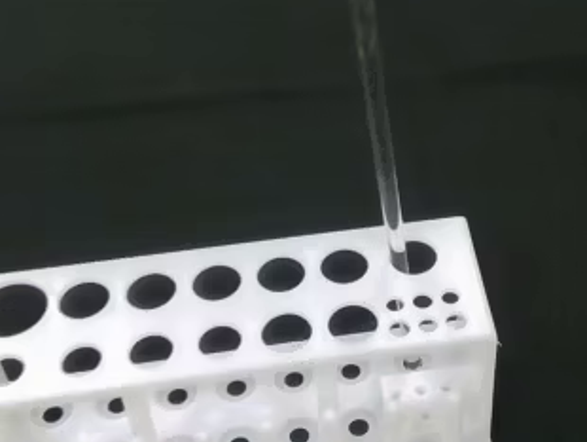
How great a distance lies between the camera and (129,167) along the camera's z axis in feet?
2.30

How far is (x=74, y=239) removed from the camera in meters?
0.67

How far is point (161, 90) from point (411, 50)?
0.16 metres

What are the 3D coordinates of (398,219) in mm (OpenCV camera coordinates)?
(46, -1, 506)

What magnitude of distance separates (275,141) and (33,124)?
0.493ft

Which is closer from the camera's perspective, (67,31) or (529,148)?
(529,148)

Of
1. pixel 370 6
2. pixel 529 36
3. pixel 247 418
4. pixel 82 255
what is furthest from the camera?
pixel 529 36

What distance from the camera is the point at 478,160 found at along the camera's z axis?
2.247ft

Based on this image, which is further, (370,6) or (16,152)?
(16,152)

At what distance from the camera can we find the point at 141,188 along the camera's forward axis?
2.257 ft

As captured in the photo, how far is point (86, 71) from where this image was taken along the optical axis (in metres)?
0.77

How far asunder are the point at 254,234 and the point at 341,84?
13.6 centimetres

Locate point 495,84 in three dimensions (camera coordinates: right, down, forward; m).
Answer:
(0.129, -0.087, 0.730)

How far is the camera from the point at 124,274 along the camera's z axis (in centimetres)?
52.9

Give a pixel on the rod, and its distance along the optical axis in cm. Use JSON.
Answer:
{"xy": [377, 112], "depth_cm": 45.7}

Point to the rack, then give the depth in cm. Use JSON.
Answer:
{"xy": [220, 406], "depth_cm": 51.9}

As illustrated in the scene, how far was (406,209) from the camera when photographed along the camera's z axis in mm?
662

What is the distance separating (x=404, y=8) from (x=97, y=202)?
25.4 centimetres

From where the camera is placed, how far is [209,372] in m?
0.49
